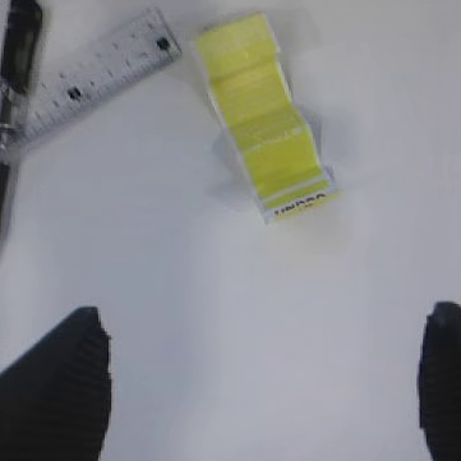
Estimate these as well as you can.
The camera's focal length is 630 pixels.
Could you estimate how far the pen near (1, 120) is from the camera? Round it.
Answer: approximately 30 cm
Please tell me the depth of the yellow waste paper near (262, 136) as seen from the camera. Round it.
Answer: approximately 30 cm
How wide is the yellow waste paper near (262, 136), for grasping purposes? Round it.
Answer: approximately 4 cm
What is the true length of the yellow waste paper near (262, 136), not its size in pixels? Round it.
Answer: approximately 10 cm
